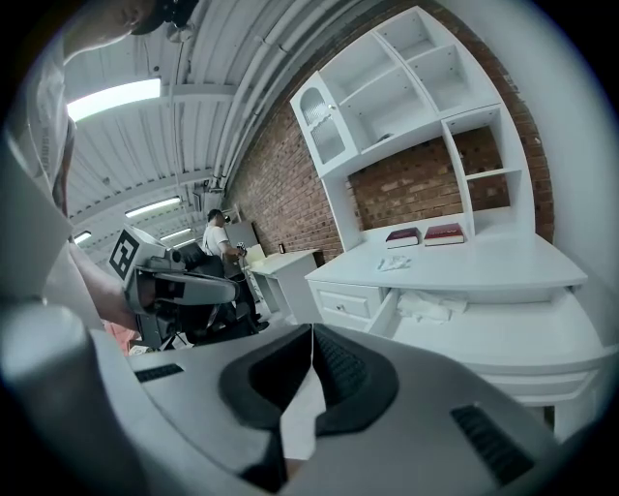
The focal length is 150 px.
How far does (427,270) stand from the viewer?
394 mm

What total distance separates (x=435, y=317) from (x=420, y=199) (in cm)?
74.3

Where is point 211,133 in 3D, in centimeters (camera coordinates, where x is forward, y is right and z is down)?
(160.8, -154.0, -182.9)

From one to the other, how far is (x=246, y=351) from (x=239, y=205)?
3.42 m

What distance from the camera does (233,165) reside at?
2.20m

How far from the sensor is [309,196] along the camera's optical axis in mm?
1433

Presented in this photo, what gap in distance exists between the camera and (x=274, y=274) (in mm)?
1255

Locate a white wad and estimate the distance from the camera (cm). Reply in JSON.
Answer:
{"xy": [426, 306], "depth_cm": 37.4}

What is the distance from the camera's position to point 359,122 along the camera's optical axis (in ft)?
2.34

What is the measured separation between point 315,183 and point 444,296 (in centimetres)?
131.7

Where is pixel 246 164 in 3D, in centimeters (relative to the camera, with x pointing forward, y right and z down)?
(214.5, -111.5, -150.0)

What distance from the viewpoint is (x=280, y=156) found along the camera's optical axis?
150.7cm

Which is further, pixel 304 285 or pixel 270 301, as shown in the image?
pixel 270 301

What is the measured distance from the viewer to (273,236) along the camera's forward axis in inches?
89.84

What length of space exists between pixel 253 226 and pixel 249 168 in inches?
41.91

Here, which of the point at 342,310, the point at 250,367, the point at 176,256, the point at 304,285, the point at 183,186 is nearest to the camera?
the point at 250,367

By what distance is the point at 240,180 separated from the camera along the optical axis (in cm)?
249.5

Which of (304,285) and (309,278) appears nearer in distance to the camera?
(309,278)
